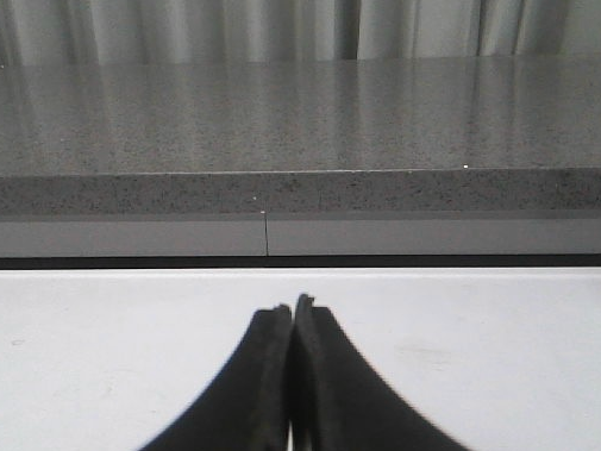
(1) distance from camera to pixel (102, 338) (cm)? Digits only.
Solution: 45.1
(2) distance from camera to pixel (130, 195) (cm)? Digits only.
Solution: 51.9
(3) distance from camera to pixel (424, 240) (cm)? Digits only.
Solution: 53.9
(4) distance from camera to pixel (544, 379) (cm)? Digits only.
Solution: 39.7
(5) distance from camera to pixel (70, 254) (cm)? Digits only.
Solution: 55.6
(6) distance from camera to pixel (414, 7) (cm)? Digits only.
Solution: 106.7
